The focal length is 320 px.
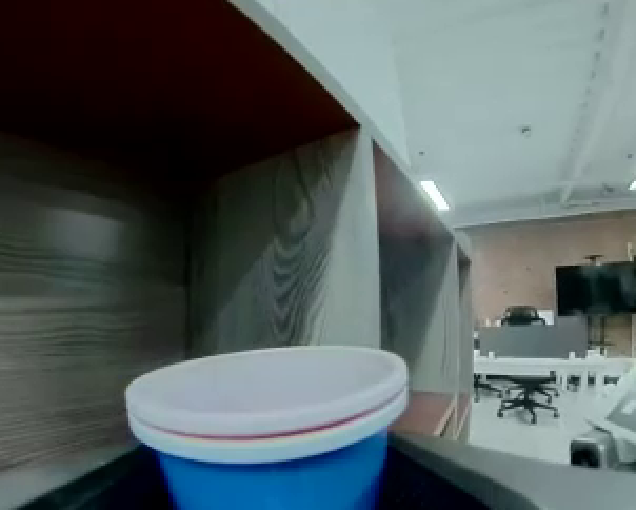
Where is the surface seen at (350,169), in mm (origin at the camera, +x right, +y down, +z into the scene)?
(16, -41, 155)

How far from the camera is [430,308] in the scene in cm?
42.2

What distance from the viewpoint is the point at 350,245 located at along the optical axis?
0.149m

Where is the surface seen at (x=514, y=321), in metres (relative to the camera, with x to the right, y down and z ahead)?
(2.181, 0.678, 3.280)

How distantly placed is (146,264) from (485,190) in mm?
5065

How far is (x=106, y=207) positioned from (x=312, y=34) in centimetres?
43.0

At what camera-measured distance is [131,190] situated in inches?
6.94

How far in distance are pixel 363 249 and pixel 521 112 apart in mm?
3417

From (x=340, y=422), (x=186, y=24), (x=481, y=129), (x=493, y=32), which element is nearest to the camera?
(x=340, y=422)

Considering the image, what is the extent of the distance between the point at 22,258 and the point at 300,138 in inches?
6.13

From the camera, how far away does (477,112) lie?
2764 millimetres

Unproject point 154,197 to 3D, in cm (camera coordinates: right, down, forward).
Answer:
(-10.6, -4.0, 19.1)

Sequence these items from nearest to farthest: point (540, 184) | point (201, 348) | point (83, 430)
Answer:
point (83, 430) < point (201, 348) < point (540, 184)

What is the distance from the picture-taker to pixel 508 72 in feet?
7.249

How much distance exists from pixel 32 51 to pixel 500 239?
230.48 inches

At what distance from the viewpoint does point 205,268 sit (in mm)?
201

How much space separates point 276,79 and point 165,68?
0.143 feet

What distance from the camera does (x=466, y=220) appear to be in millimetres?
5120

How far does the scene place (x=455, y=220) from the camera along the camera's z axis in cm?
519.6

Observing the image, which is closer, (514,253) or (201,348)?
(201,348)

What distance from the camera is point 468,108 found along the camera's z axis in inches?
106.71

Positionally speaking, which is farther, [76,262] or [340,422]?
[76,262]

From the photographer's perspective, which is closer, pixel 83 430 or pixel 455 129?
pixel 83 430
